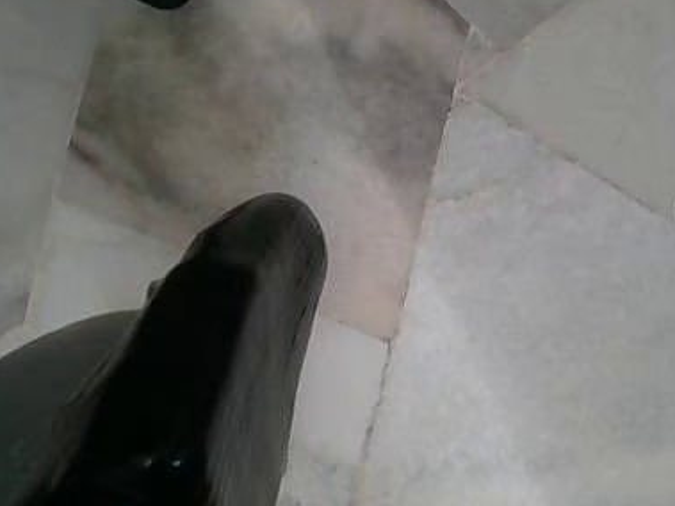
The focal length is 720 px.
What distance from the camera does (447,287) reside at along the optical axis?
64.4 centimetres

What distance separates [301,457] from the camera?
64.1cm

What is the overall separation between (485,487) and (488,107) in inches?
13.45

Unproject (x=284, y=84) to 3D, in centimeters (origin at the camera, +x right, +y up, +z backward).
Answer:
(-4.6, 14.8, -63.6)

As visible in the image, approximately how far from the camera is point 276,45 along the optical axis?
63.5cm

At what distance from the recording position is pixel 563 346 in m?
0.65

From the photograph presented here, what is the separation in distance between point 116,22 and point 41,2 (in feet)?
0.21

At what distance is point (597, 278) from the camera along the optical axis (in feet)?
2.13

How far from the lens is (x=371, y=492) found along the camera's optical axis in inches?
25.38

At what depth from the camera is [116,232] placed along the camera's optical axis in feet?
2.07

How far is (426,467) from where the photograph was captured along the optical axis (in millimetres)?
647

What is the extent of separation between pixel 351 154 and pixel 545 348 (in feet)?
0.81

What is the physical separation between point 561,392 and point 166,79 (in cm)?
44.8

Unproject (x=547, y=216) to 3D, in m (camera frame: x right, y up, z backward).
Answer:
(0.192, 0.033, -0.646)

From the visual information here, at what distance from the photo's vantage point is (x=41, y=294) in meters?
0.63

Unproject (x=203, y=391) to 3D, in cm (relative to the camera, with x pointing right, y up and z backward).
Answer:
(-1.1, -1.1, -6.2)

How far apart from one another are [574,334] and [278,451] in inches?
24.18
